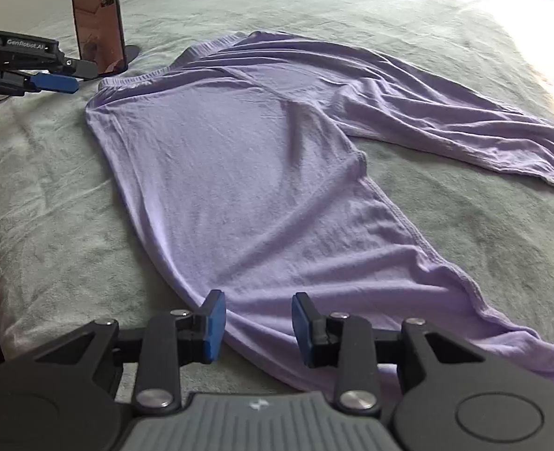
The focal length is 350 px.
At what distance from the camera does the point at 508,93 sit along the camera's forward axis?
0.328 metres

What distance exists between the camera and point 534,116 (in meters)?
0.299

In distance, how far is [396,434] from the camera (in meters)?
0.049

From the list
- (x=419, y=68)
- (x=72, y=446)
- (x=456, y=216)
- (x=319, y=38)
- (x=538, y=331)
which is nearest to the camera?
(x=72, y=446)

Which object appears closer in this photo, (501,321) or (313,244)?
(501,321)

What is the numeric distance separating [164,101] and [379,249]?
10.58 inches

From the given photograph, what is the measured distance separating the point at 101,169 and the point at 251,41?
0.873 feet

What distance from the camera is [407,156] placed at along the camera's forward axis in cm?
26.9

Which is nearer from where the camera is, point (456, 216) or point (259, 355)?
point (259, 355)

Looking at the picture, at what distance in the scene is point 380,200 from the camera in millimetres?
239

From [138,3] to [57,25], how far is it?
0.256 metres

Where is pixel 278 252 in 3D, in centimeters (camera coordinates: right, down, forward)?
(0.1, 1.7, 22.0)

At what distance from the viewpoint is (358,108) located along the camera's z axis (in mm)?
297

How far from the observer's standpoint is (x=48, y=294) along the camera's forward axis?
203 mm

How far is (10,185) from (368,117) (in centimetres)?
36.5

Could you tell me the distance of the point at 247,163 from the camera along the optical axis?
273mm

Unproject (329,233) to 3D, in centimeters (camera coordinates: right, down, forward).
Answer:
(3.5, 0.5, 22.8)

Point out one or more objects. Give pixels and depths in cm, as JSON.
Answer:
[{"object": "lilac long-sleeved shirt", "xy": [255, 185], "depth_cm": 25.7}, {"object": "grey bed", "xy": [40, 204], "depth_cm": 26.1}]
